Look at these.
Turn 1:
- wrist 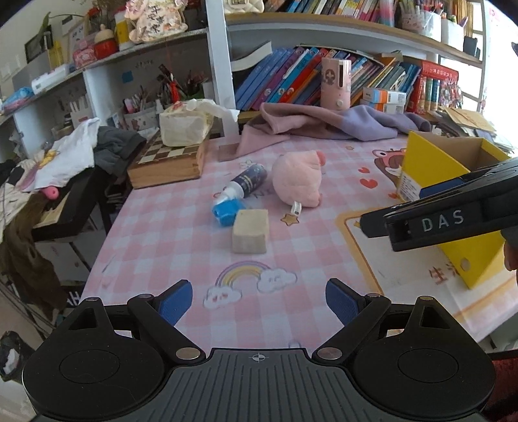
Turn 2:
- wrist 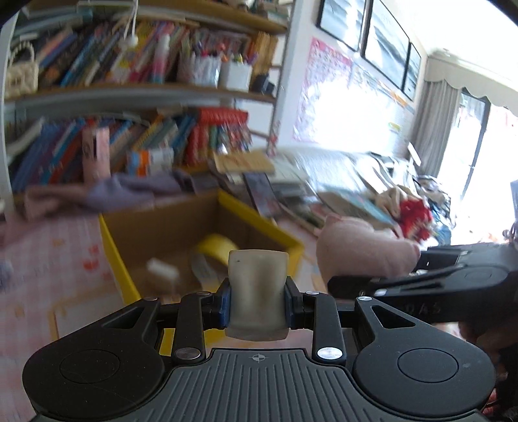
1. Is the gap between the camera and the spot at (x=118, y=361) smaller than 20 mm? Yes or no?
no
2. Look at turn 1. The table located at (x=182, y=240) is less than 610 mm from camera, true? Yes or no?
yes
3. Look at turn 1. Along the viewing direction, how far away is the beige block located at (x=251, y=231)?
288 mm
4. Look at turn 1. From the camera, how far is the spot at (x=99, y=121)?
501 mm
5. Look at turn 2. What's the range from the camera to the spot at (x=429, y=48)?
2098 mm
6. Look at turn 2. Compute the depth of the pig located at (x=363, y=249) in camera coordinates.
188 mm
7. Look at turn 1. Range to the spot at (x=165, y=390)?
44 mm
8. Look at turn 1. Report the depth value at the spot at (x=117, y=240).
335 mm
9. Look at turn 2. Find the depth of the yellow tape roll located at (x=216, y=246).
370 mm
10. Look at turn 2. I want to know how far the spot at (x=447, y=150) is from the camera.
2680 mm
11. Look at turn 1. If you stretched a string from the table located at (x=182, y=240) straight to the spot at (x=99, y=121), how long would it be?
473 mm
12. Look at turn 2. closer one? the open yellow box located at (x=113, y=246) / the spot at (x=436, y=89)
the open yellow box located at (x=113, y=246)
